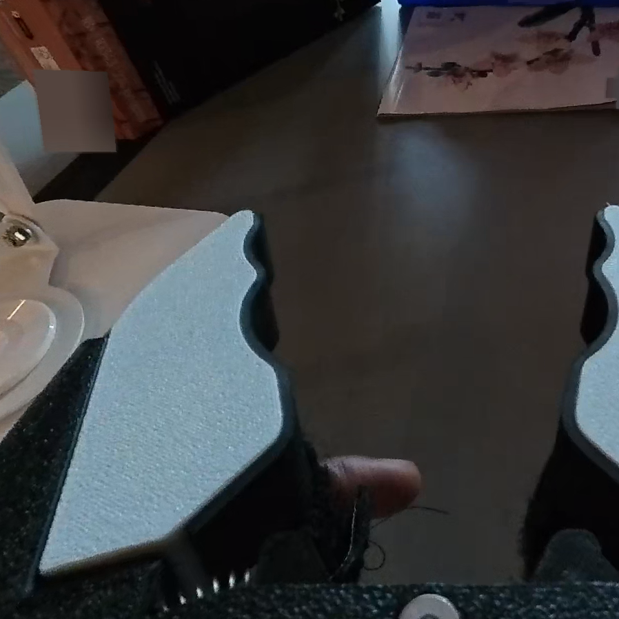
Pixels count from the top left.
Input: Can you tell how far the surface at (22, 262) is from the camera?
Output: 0.354 metres
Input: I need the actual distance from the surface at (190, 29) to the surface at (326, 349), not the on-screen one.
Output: 0.285 metres
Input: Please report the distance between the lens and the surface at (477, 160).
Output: 0.315 metres
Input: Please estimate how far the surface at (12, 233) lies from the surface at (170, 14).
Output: 0.186 metres
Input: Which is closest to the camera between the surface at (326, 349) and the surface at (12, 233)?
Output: the surface at (326, 349)
